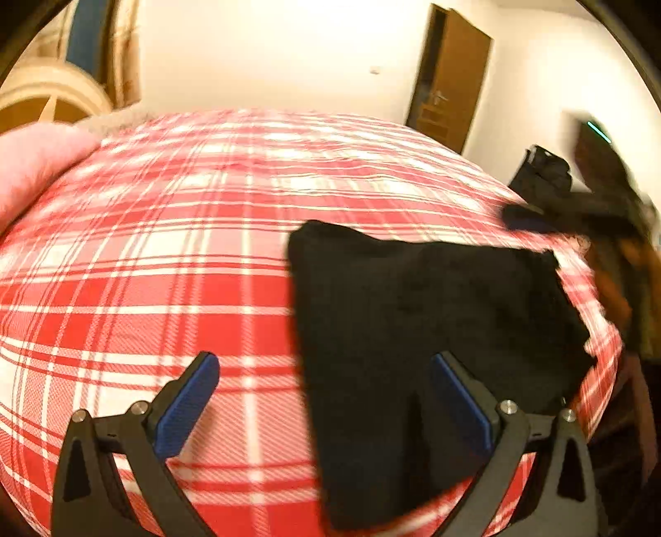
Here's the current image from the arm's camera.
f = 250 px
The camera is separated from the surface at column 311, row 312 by 7 inches.
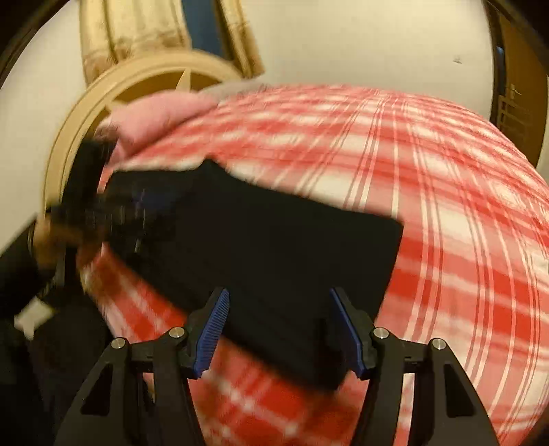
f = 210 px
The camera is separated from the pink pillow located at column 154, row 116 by 26 inches.
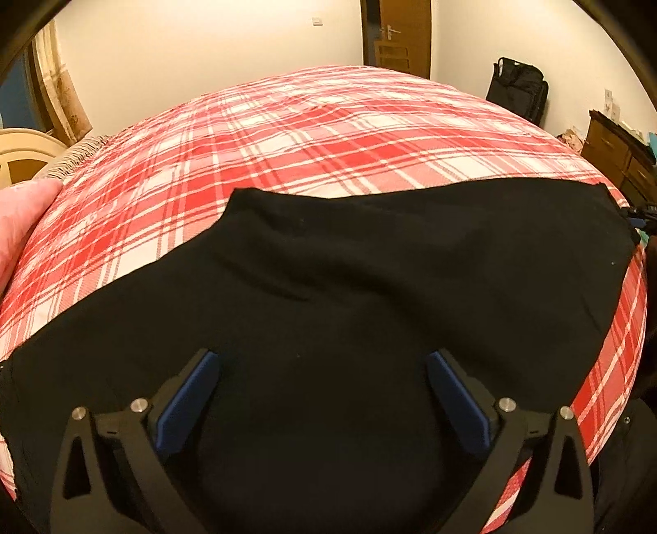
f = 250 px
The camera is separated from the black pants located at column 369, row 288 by 5 inches.
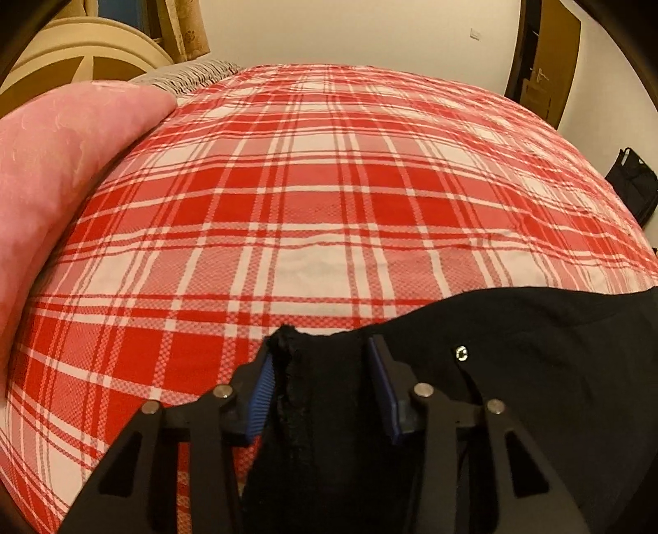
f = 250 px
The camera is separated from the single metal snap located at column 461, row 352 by 4 inches.
